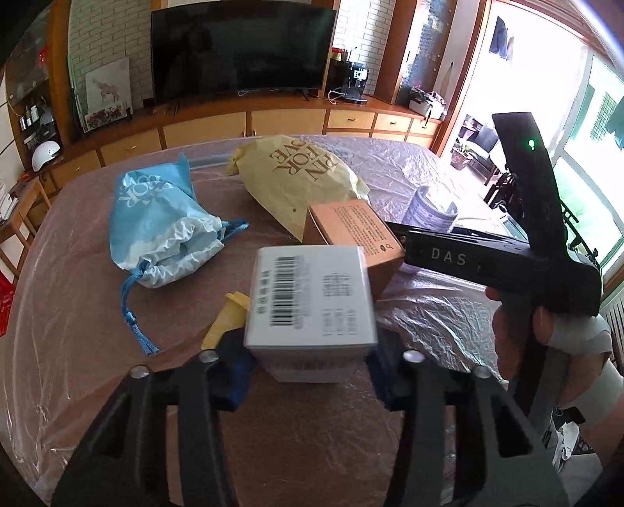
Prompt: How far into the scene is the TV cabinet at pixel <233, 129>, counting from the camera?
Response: Relative to the camera, the TV cabinet at pixel <233, 129> sits at a depth of 1372 millimetres.

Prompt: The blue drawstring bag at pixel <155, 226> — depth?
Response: From where the picture was taken, the blue drawstring bag at pixel <155, 226> is about 143 millimetres away.

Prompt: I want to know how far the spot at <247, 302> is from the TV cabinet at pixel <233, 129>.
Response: From the spot at <247, 302> to the TV cabinet at pixel <233, 129> it is 1580 millimetres.

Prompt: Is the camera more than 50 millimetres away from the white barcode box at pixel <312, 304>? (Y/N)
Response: Y

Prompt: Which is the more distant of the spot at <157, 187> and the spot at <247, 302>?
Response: Of the spot at <157, 187> and the spot at <247, 302>, the one with the larger depth is the spot at <157, 187>.

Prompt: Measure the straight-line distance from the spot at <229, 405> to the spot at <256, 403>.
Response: Measured in 3D, the distance from the spot at <229, 405> to the spot at <256, 403> is 75 millimetres.

